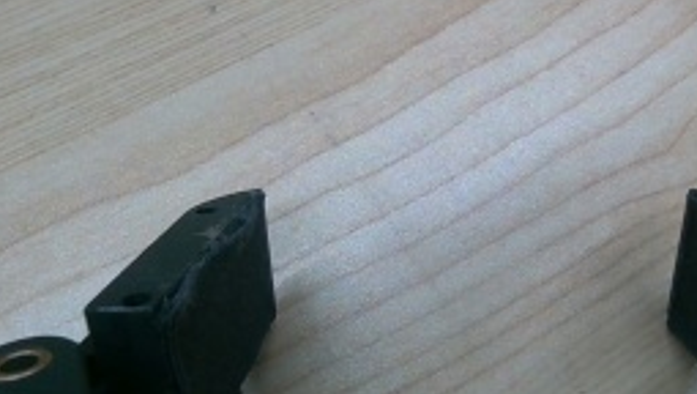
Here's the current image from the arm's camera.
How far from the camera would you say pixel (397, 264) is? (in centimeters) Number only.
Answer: 10.7
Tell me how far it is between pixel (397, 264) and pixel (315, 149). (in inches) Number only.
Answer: 1.2
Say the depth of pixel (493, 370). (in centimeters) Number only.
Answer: 9.5
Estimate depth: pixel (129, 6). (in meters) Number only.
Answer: 0.147
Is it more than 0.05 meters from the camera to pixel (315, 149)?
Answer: yes
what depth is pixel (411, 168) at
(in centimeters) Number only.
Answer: 11.7
